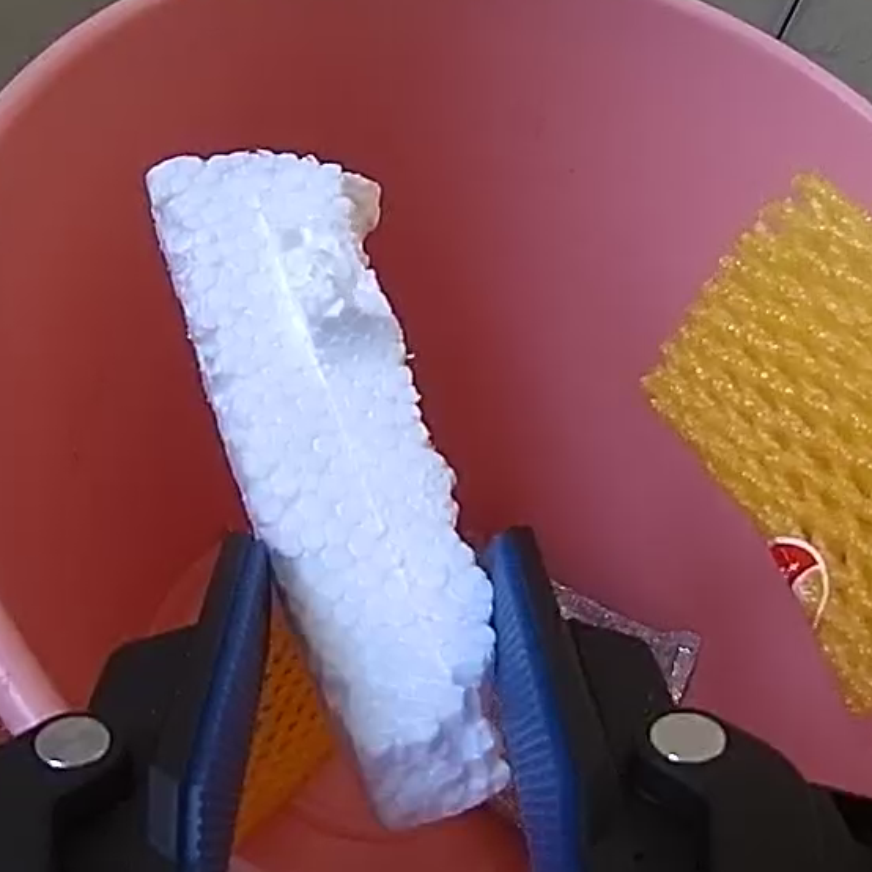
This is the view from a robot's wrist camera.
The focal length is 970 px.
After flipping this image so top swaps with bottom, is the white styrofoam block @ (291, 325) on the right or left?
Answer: Left.
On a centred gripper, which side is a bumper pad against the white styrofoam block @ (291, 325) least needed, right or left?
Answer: Right.
